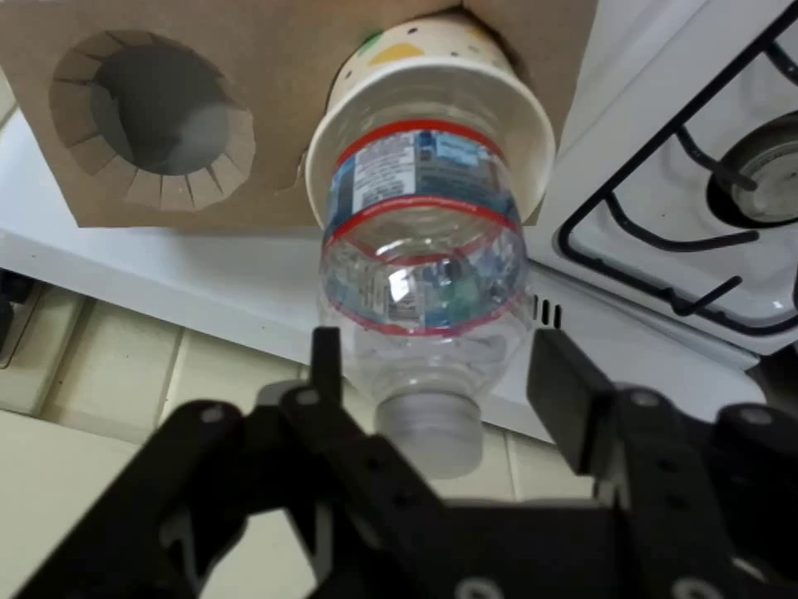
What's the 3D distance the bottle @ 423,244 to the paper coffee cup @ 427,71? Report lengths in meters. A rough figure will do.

About 0.06 m.

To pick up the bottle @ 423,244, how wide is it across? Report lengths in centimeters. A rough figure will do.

6 cm

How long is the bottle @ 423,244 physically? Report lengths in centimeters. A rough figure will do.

around 11 cm

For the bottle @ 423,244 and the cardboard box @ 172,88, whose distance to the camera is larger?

The cardboard box is further away.

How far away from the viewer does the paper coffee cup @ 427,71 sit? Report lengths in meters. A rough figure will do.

That's 0.19 m.

